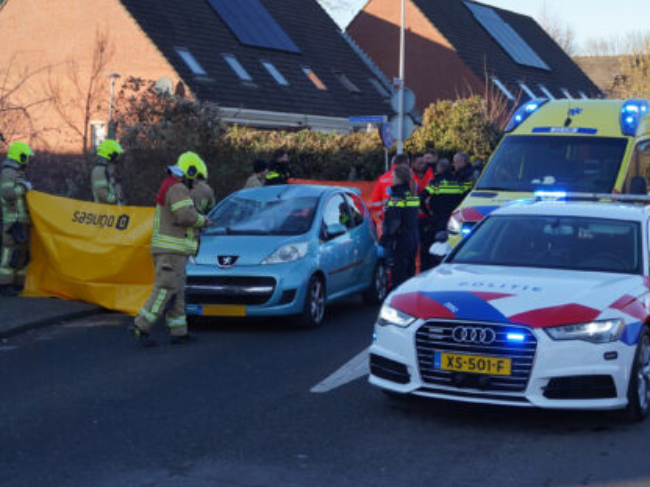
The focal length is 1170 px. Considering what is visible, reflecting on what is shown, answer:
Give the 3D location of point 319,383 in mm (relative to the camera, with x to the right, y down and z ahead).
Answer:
(-42, 1151, 9707)

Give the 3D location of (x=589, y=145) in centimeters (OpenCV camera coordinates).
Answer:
(330, -122, 1438)

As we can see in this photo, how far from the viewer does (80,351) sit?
444 inches

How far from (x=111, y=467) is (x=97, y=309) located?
6855 millimetres

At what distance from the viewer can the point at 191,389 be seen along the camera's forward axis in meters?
9.45

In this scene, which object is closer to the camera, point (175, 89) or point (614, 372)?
point (614, 372)

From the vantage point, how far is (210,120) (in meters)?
22.4

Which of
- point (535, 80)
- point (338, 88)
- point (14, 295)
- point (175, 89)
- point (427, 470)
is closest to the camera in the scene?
point (427, 470)

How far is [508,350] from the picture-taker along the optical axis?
7.85 metres

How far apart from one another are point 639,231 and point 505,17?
4762 cm

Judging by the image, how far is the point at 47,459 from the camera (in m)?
7.26

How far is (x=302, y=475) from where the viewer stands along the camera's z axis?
6893 mm

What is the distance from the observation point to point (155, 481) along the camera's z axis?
22.1 ft

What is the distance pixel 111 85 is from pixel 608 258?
25.2 meters

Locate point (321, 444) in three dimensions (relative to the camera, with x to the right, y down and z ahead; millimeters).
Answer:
(-22, 1298, 7637)

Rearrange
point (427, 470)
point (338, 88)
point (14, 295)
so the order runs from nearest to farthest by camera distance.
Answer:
1. point (427, 470)
2. point (14, 295)
3. point (338, 88)

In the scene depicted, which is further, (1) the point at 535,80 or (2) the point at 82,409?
(1) the point at 535,80

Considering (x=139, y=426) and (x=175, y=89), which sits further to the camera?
(x=175, y=89)

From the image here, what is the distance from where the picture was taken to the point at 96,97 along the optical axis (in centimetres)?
3441

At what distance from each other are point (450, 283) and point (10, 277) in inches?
293

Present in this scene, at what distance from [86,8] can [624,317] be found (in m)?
29.0

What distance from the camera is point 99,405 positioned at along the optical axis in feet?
29.1

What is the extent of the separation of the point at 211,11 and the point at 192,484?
31413 millimetres
